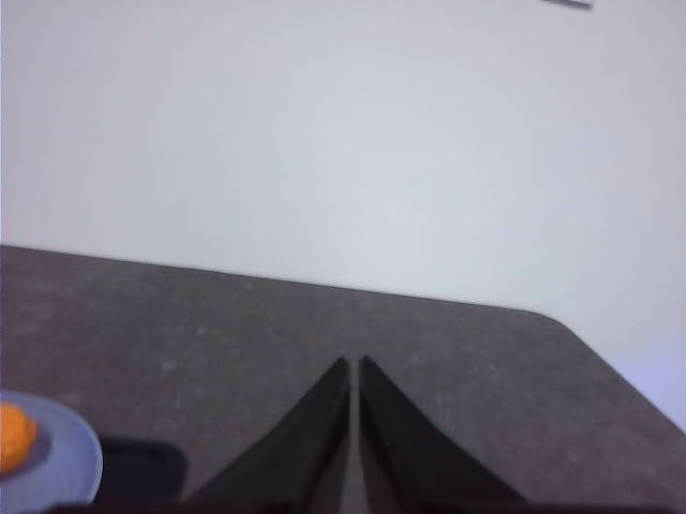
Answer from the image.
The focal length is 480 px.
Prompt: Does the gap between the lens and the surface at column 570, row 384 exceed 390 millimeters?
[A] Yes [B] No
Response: [A]

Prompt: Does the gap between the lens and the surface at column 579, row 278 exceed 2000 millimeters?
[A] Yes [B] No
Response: [B]

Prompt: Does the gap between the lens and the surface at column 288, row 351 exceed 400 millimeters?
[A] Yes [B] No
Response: [A]

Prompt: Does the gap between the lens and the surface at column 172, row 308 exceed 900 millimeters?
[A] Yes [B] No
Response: [B]

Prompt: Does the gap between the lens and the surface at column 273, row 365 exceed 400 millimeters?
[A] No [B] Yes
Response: [B]

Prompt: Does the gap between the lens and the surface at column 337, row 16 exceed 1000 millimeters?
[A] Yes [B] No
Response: [B]

